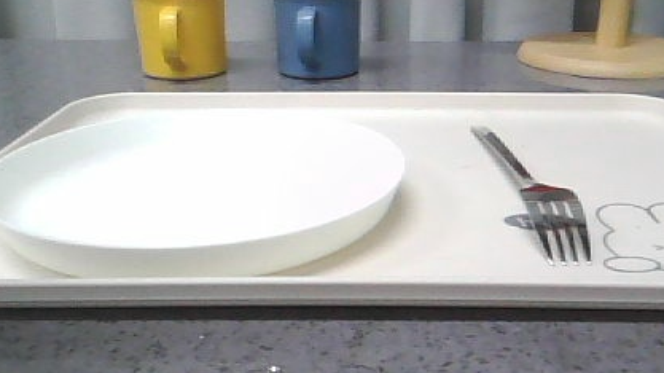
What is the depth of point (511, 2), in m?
0.77
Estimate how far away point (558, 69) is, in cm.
63.6
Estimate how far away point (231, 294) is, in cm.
26.7
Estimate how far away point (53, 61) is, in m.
0.85
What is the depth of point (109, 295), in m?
0.27
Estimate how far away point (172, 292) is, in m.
0.27
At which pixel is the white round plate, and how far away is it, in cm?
(51, 196), 37.0 cm
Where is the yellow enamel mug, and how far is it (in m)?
(180, 23), 0.589 m
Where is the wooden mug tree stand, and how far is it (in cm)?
(612, 53), 66.5 cm
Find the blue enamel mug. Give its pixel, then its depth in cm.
(317, 24), 59.4 cm
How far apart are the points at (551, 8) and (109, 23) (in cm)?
43.3
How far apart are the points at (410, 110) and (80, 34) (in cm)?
43.1
